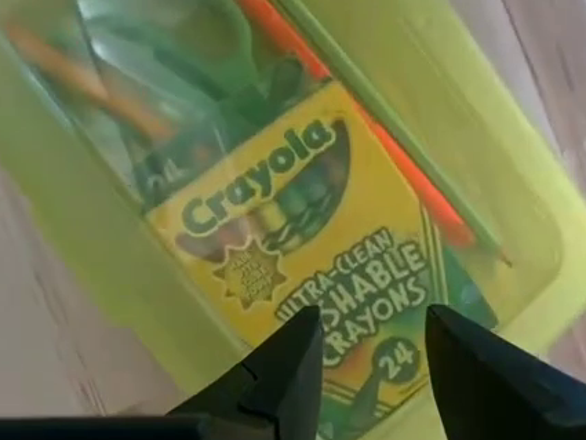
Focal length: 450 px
The distance from the camera to the orange marker at x=457, y=239 is 0.193 m.
Relative to the jaws, the side-to-side position of the orange marker at x=457, y=239 is 0.040 m right.
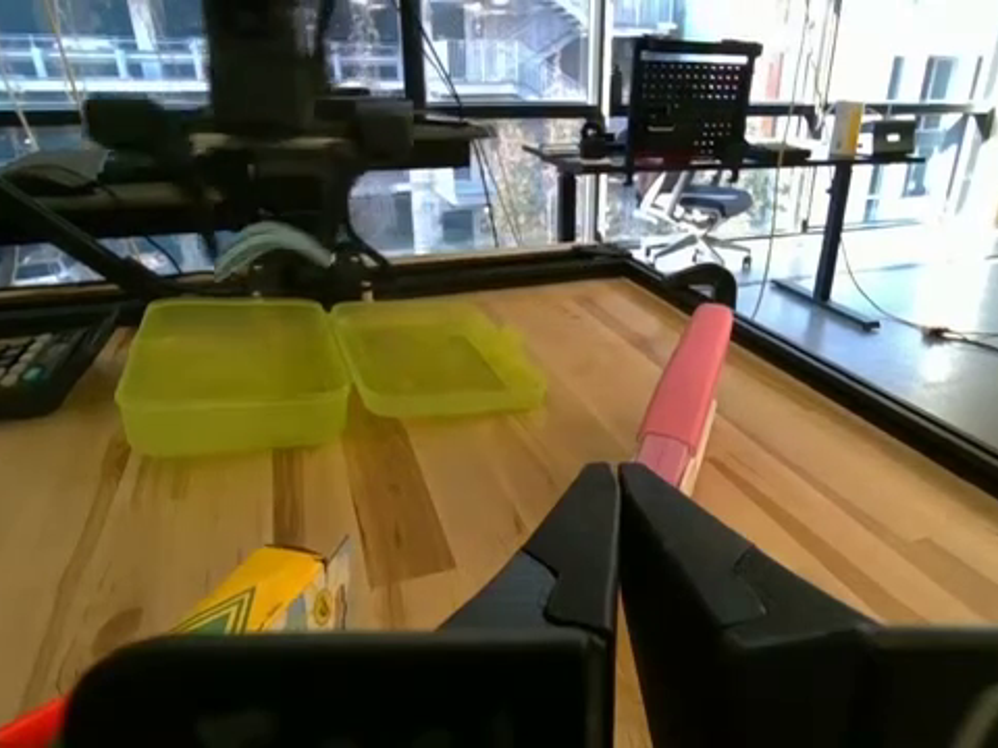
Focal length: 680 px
The distance from the camera to the yellow-green crayon box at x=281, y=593 is 0.224 m.
Relative to the jaws, the side-to-side position of the yellow-green crayon box is 0.103 m left.
